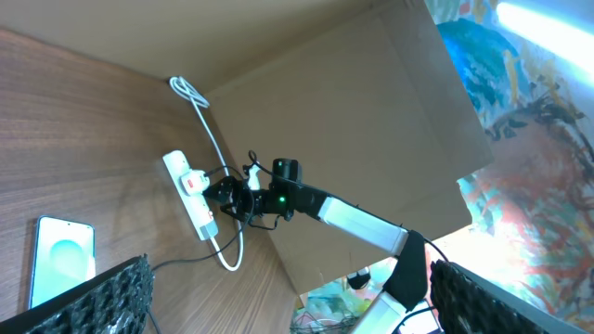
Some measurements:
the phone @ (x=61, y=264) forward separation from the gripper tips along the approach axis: 7.3 in
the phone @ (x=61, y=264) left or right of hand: left
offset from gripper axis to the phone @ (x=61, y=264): 10.6 in left / 7.0 in down
